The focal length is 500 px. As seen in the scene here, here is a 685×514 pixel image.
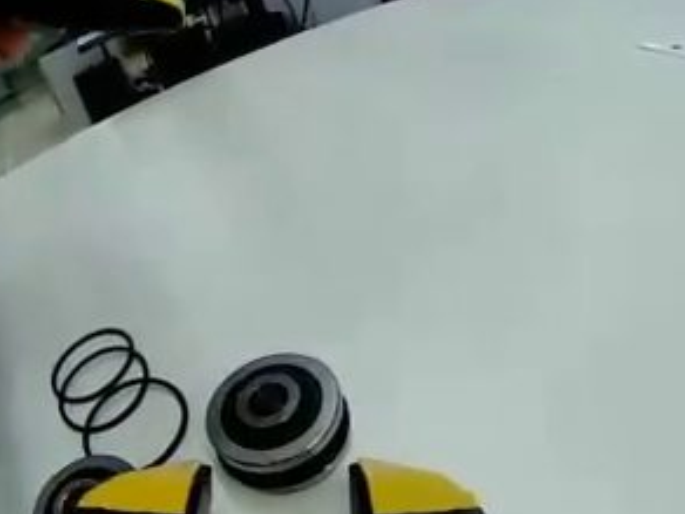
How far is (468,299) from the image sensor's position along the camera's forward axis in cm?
18.1

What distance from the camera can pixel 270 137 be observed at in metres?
0.351

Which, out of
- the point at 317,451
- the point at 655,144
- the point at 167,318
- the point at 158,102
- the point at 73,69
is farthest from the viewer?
the point at 73,69

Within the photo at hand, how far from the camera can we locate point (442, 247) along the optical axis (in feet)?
0.683

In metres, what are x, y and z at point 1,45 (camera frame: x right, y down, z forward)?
(-0.146, -0.092, 0.164)

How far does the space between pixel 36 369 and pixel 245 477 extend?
5.28 inches

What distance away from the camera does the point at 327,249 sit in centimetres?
22.6

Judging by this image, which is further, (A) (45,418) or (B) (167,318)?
(B) (167,318)

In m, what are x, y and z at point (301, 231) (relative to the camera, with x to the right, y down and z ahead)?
(-0.020, -0.013, 0.243)

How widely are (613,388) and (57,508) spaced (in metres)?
0.170

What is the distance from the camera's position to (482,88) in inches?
13.42

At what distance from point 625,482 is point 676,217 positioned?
12.9 cm

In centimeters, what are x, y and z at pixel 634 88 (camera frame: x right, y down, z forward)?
(21.2, -11.3, 29.4)

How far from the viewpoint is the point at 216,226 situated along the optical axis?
26.5 cm

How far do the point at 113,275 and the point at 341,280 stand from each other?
0.130m

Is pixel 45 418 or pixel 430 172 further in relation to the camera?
pixel 430 172

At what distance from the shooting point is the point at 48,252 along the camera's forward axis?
292 millimetres

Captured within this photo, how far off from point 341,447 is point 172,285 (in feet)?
0.433

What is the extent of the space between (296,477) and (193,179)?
0.244 metres

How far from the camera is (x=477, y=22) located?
0.505 m

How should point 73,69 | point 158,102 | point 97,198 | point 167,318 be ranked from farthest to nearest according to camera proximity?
point 73,69 → point 158,102 → point 97,198 → point 167,318

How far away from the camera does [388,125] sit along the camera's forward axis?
321 millimetres

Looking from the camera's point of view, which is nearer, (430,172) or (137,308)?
(137,308)
